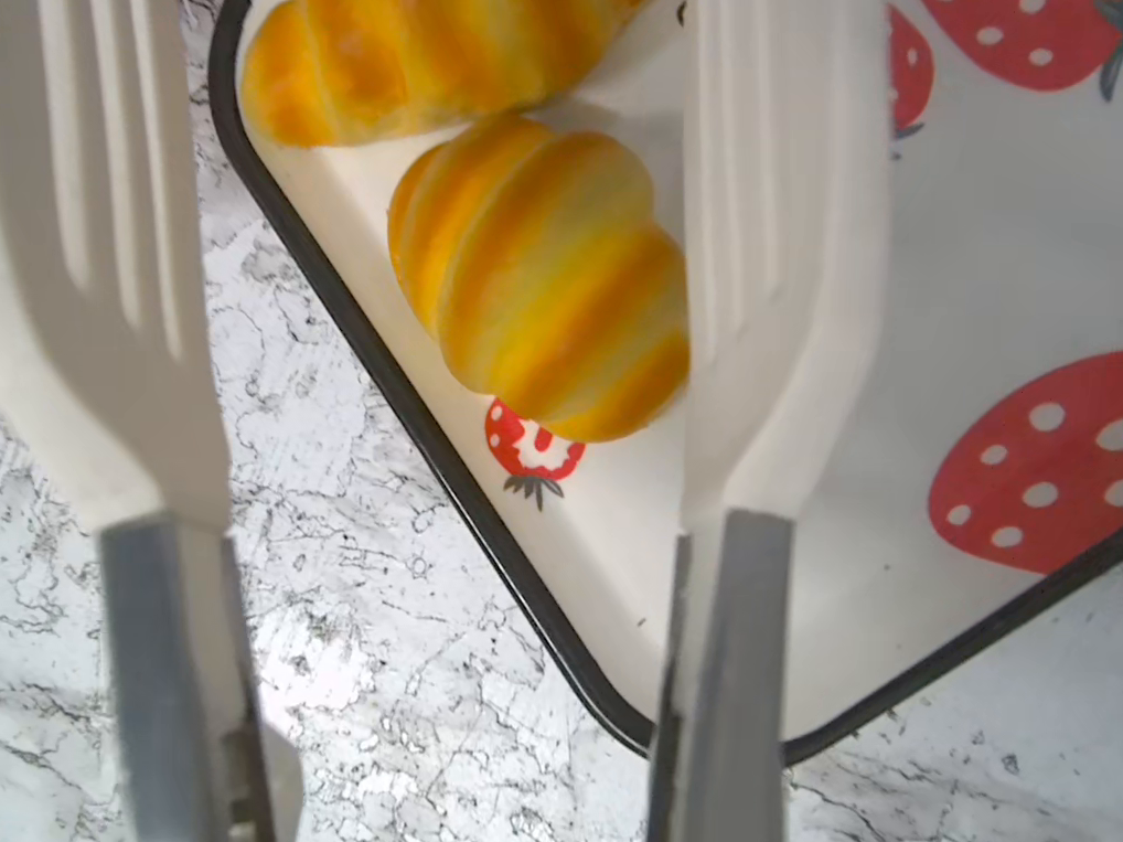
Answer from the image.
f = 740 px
Question: open gripper how much for the croissant at <539, 269>?
Answer: Approx. 59 millimetres.

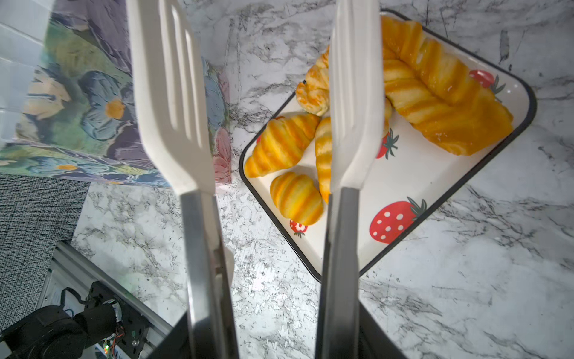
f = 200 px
Question: open gripper how much for the pale pastry at <296, 196>?
Answer: Approx. 63 millimetres.

